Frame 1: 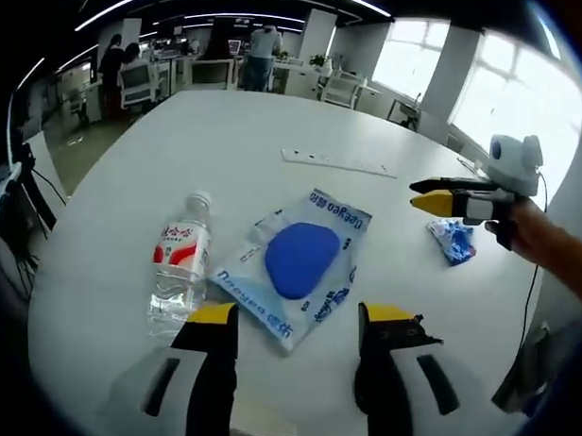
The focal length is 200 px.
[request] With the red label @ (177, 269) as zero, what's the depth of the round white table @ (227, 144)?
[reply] 9.7 inches
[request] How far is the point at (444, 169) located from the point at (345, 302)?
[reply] 31.6 inches
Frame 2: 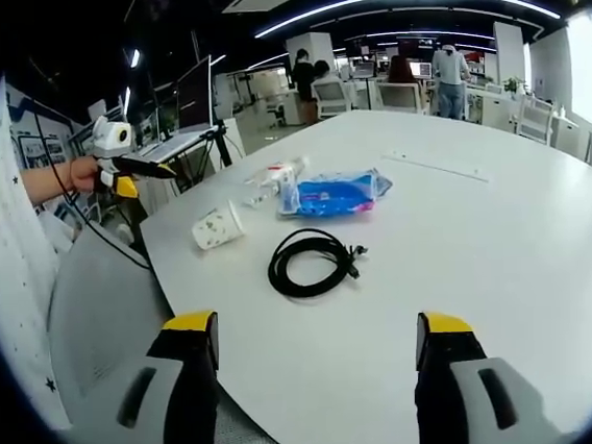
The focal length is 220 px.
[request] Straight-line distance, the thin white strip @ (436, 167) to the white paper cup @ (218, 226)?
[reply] 19.1 inches
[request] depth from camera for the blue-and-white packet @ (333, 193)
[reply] 14.9 inches
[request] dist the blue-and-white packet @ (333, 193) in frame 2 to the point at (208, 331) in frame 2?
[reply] 12.8 inches
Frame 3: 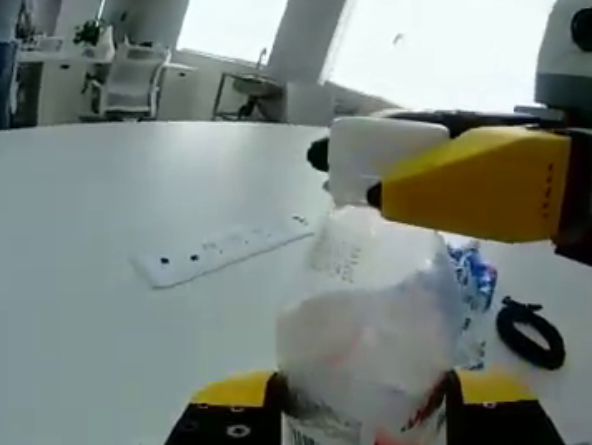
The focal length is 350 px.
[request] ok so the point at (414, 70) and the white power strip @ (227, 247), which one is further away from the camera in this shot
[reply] the point at (414, 70)
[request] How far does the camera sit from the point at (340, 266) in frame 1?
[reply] 9.3 inches
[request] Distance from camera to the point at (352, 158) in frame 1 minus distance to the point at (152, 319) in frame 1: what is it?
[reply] 12.2 inches
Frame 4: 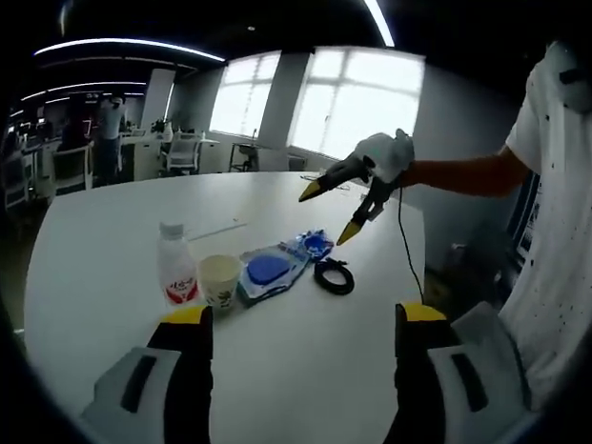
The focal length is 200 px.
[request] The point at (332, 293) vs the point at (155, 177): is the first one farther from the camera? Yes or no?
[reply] no
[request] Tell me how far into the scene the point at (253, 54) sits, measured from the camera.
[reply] 115.5 inches
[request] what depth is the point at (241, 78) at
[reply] 129.1 inches
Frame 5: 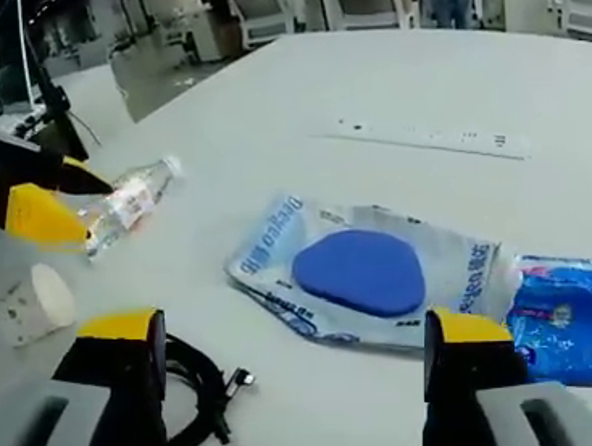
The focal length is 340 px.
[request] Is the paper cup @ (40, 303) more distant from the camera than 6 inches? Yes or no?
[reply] yes
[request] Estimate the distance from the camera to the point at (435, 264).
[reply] 10.2 inches
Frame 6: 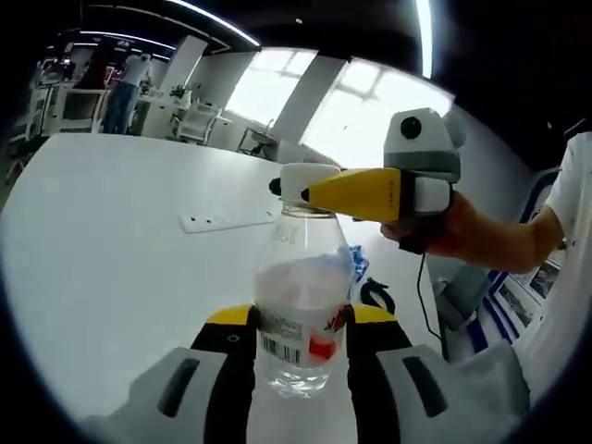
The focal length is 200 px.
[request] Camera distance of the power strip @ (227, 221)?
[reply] 15.6 inches
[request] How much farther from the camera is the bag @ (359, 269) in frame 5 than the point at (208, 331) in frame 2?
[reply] 7.1 inches
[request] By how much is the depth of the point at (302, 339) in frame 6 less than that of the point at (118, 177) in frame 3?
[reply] 16.1 inches
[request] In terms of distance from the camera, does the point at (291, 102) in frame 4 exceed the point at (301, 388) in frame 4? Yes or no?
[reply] yes
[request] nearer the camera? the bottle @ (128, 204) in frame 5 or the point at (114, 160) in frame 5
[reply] the bottle @ (128, 204) in frame 5
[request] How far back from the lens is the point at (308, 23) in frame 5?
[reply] 125.1 inches
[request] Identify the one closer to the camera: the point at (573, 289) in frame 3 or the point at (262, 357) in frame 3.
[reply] the point at (262, 357) in frame 3
